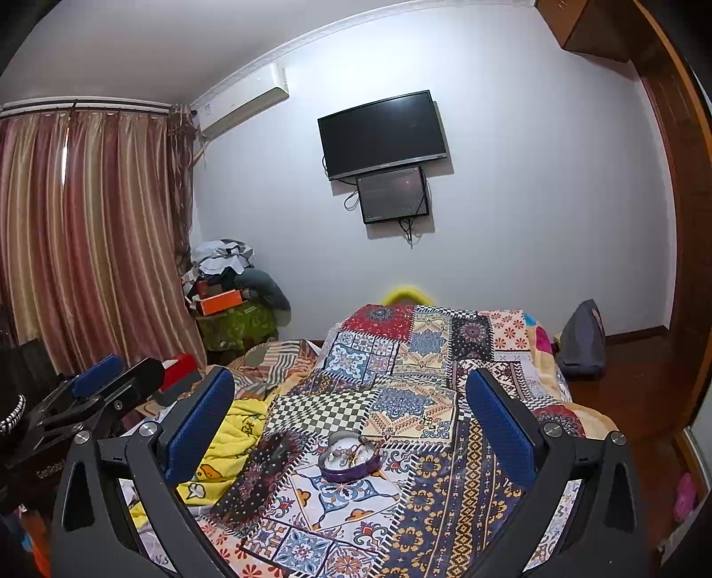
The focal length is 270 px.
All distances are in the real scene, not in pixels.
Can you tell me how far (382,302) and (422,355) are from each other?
95.9cm

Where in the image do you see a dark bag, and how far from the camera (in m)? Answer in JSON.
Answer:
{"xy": [581, 337], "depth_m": 1.098}

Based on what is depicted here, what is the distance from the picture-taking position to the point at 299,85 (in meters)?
1.52

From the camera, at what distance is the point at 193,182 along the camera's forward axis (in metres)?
2.09

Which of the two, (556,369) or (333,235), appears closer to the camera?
(556,369)

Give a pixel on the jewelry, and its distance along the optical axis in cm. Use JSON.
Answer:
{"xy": [349, 454], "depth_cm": 40.5}

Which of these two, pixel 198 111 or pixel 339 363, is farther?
pixel 198 111

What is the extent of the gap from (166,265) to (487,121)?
7.756 feet

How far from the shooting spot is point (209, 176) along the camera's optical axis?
2.01m

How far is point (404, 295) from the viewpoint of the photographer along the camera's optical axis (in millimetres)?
1695

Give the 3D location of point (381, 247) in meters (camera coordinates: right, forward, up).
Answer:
(0.212, 1.676, 0.284)

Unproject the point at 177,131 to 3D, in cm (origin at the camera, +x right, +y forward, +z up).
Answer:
(-149.0, 176.2, 143.0)

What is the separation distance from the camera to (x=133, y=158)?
4.733 ft

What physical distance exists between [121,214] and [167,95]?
3.864 ft

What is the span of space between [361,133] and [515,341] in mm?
1379

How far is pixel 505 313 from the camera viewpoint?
88.2 cm

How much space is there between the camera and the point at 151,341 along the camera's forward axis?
1574mm

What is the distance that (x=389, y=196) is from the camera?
58.83 inches

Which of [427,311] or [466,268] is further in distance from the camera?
[466,268]
